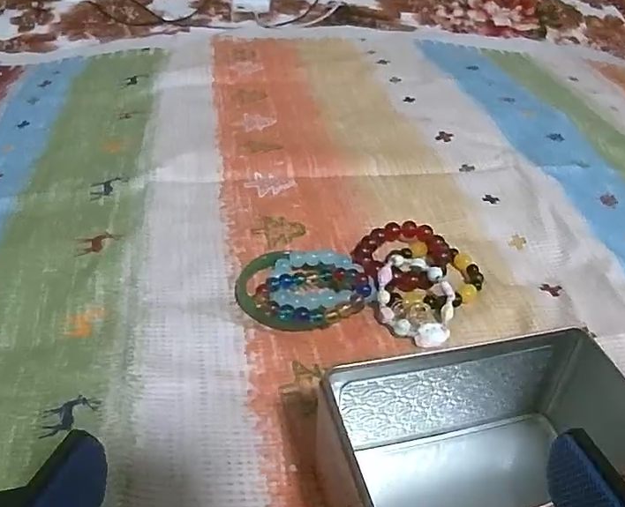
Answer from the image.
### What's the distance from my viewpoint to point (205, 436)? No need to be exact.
11 inches

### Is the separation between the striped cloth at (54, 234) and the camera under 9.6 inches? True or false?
false

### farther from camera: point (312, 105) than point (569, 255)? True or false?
true

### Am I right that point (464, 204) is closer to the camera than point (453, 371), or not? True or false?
false

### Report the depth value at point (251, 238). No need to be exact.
16 inches

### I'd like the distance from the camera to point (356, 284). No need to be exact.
14 inches

